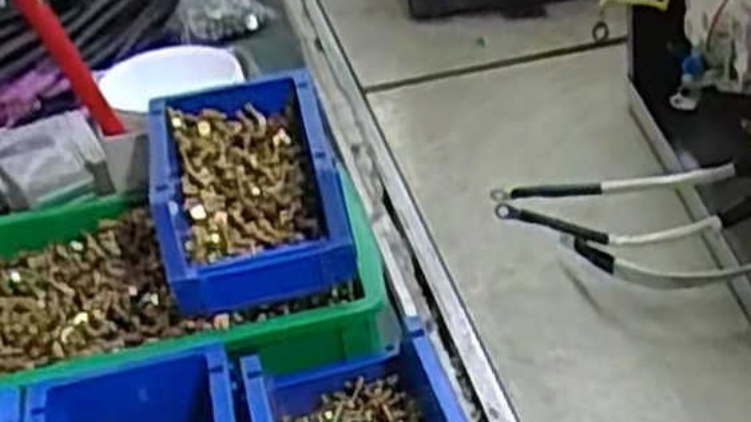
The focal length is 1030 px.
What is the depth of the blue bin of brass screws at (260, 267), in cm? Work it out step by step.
Edges: (223, 86), (270, 302)
Real size ≈ 13.5 cm
Size in the image = √((270 − 223)² + (302 − 86)²) = 221 px
Depth = focal length × real size ÷ size in the image = 1030 × 13.5 ÷ 221 = 62.9 cm
